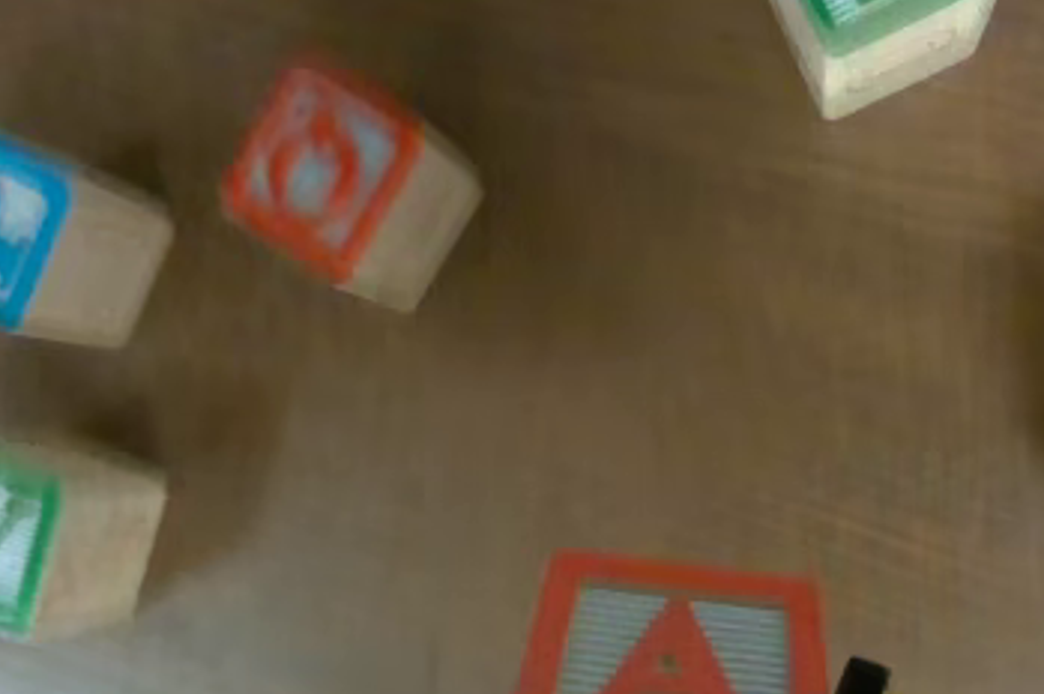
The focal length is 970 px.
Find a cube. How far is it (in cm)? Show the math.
Location: (40, 240)
Endpoints: (2, 328), (70, 165)
Span in pixels = √((70 − 2)² + (328 − 165)²) = 177 px
Real span ≈ 3.4 cm
Distance from the camera = focal length × real span ÷ span in pixels = 970 × 3.4 ÷ 177 = 18.6 cm
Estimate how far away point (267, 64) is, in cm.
21.2
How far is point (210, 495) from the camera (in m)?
0.21
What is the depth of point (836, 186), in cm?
19.1
